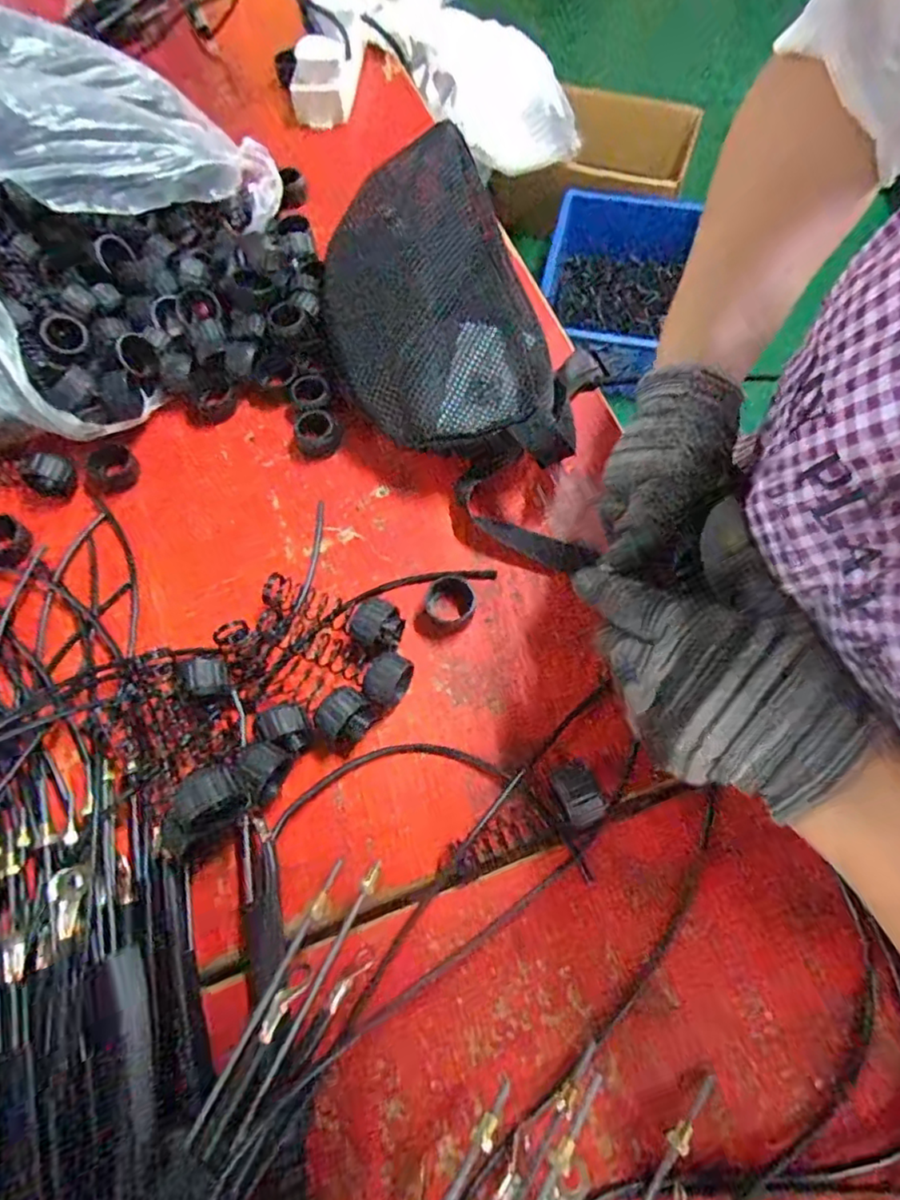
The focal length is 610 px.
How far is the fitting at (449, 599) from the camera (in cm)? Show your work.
Opposite edges: (448, 575), (448, 629)
Actual size ≈ 3.4 cm
Size in pixels = 629 − 575 = 54 px
Distance = focal length × actual size / size in pixels = 610 × 3.4 / 54 = 38.4 cm
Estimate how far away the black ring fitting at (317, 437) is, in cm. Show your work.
Opposite edges: (317, 409), (317, 459)
Actual size ≈ 3.7 cm
Size in pixels = 459 − 409 = 50 px
Distance = focal length × actual size / size in pixels = 610 × 3.7 / 50 = 45.1 cm
